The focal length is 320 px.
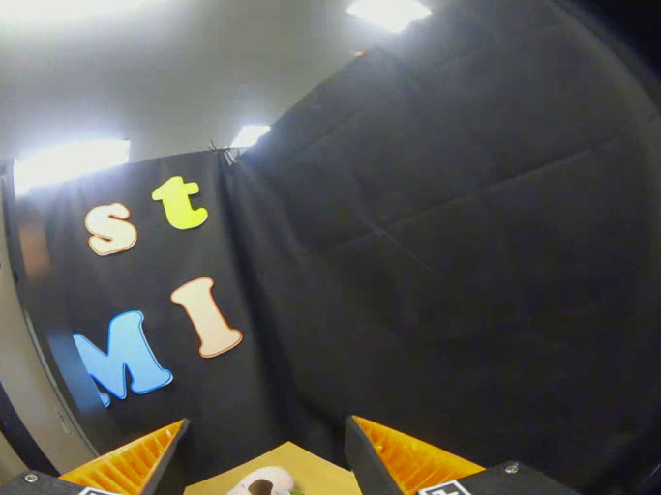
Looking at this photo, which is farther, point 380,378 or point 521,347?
point 380,378

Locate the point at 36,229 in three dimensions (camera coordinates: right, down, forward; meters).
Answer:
(-0.565, -0.067, 0.400)

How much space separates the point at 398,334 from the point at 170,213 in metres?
0.979

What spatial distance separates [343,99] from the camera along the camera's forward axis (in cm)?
87.0

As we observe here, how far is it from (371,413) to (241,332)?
0.542 m

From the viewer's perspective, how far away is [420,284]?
0.739m

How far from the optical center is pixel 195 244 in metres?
1.094

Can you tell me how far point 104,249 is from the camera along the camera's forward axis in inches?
34.76

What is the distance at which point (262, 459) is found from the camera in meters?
0.714

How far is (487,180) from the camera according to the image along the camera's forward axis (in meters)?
0.612

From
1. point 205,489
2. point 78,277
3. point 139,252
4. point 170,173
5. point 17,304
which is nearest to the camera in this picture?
point 17,304

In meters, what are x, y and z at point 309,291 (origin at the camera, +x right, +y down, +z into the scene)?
(-0.070, 0.167, 1.026)

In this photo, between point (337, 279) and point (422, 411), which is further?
point (337, 279)

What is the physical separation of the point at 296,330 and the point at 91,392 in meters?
0.712

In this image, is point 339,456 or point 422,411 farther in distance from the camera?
point 339,456

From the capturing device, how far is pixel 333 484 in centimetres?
51.5

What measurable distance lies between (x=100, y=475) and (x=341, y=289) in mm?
891

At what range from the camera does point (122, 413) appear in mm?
649

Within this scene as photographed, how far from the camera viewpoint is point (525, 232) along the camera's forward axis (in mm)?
561

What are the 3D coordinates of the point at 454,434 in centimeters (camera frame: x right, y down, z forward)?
(36.9, 53.7, 63.7)

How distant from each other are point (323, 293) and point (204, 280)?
0.433 m

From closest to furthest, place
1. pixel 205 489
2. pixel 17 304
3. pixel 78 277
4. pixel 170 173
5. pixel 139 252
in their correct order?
pixel 17 304, pixel 205 489, pixel 78 277, pixel 139 252, pixel 170 173

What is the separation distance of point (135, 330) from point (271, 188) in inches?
30.51
